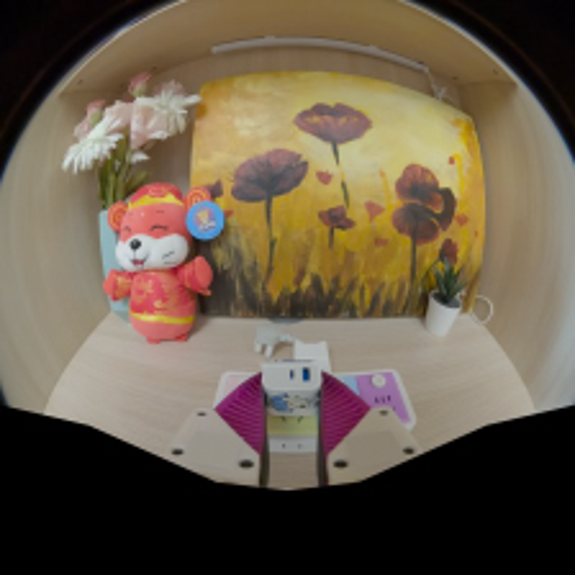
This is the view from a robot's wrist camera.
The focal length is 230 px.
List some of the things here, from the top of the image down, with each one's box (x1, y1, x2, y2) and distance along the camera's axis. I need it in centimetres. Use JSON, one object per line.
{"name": "yellow poppy painting", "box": [190, 72, 485, 318], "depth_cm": 27.9}
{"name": "red plush tiger toy", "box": [103, 182, 213, 344], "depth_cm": 23.3}
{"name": "blue flower vase", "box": [100, 210, 128, 321], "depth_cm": 25.3}
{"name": "small potted plant", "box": [426, 239, 467, 336], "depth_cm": 28.3}

